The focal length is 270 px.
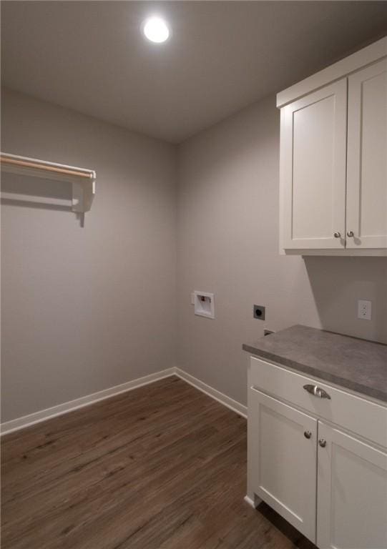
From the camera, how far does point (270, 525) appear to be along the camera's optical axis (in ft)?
4.60

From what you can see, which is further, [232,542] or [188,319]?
[188,319]

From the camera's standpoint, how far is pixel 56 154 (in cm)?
222

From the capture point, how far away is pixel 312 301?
1847 millimetres

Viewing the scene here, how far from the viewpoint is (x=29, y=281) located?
7.06 ft

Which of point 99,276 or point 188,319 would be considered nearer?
point 99,276

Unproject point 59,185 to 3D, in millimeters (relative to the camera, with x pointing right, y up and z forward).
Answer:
(-1098, 731, 2234)

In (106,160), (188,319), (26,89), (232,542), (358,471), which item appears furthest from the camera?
(188,319)

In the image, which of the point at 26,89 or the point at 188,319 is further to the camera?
the point at 188,319

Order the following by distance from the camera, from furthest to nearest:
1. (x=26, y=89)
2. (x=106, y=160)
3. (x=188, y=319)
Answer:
1. (x=188, y=319)
2. (x=106, y=160)
3. (x=26, y=89)

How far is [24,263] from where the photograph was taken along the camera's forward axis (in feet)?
6.96

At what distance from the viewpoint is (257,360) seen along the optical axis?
143 cm

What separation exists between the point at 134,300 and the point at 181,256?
0.70 meters

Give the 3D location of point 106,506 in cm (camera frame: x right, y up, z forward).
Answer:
(-49, -129, 151)

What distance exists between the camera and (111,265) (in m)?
2.58

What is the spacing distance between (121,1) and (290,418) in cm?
214

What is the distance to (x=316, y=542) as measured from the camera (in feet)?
3.98

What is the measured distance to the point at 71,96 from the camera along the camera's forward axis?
82.1 inches

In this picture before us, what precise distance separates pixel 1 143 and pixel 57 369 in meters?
1.82

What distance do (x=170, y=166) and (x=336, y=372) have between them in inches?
101

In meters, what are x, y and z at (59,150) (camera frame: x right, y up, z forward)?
(-1.10, 1.02, 2.24)

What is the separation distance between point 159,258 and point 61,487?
1.98 meters

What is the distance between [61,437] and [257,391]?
161 cm
